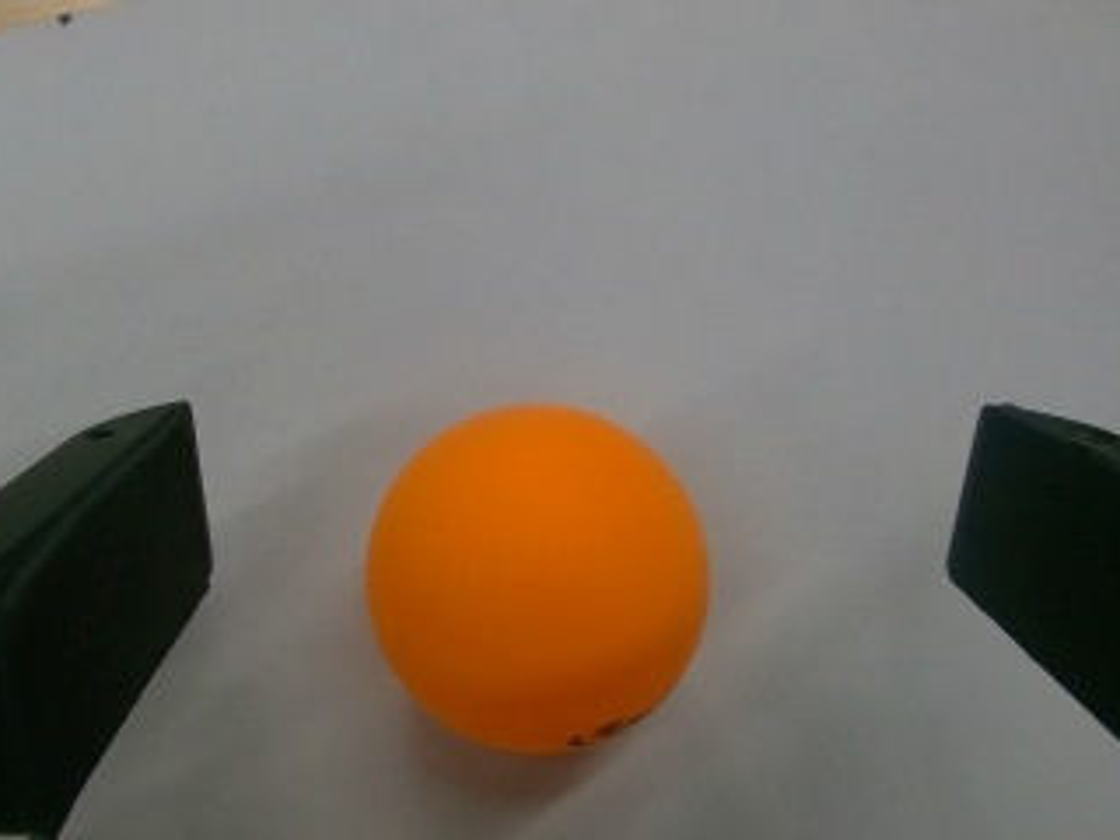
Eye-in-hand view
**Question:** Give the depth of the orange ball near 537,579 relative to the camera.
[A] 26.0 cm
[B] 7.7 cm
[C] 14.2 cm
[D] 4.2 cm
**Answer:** B

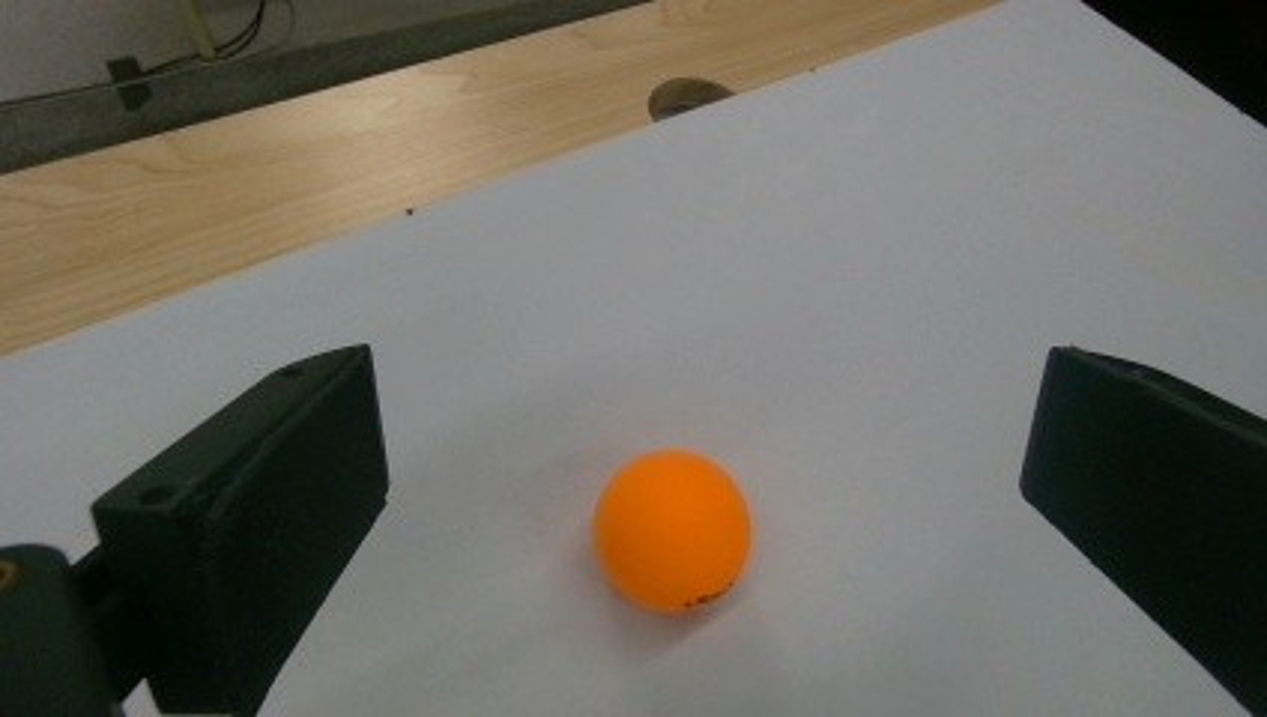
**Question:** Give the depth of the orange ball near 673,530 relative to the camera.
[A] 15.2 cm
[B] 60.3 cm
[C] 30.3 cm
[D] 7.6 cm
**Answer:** A

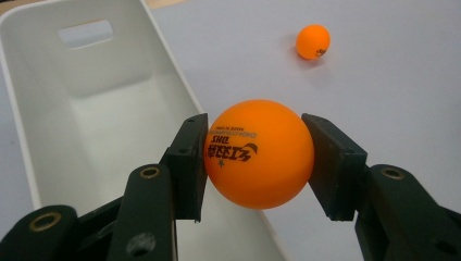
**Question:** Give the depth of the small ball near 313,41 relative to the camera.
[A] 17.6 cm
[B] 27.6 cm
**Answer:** B

